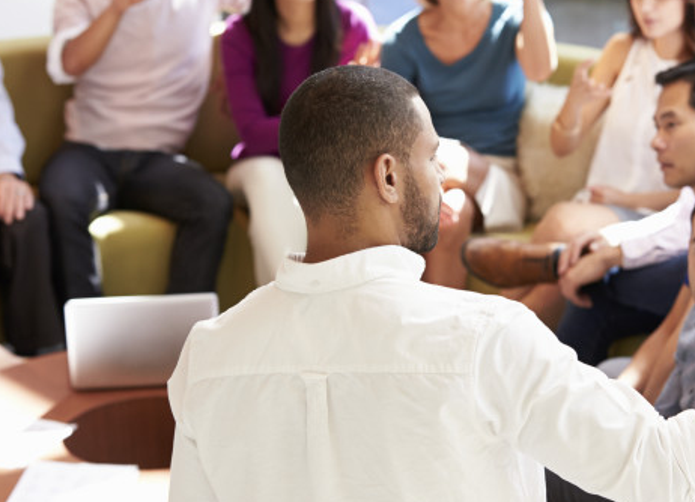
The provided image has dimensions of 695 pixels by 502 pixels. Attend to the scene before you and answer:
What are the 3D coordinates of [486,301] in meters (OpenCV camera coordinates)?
(0.16, 0.06, 1.60)

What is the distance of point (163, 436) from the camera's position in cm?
343

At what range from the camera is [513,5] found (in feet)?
14.5

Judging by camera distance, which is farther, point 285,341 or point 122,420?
point 122,420

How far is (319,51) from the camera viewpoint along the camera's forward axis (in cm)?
451

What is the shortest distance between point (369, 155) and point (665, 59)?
102 inches

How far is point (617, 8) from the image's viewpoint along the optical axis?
8.25m

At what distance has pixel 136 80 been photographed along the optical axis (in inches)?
184

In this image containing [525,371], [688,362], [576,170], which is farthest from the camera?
[576,170]

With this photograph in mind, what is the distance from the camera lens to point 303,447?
5.45 feet

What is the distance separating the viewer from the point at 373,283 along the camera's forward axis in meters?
1.63

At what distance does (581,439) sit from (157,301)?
2000 mm

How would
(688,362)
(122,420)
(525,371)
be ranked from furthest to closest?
1. (122,420)
2. (688,362)
3. (525,371)

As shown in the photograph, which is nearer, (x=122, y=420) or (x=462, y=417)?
(x=462, y=417)

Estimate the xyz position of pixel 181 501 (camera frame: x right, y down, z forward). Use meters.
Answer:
(-0.21, 0.31, 1.80)

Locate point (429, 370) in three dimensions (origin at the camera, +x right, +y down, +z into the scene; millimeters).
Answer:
(90, 131, 1573)

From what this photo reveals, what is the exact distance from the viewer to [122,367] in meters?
3.43

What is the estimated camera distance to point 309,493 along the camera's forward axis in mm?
1682

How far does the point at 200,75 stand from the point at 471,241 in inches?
48.0

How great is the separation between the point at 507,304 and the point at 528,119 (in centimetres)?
286

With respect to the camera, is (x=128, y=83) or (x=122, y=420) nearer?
(x=122, y=420)

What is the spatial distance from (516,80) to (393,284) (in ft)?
9.36

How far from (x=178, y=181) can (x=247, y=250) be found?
32 centimetres
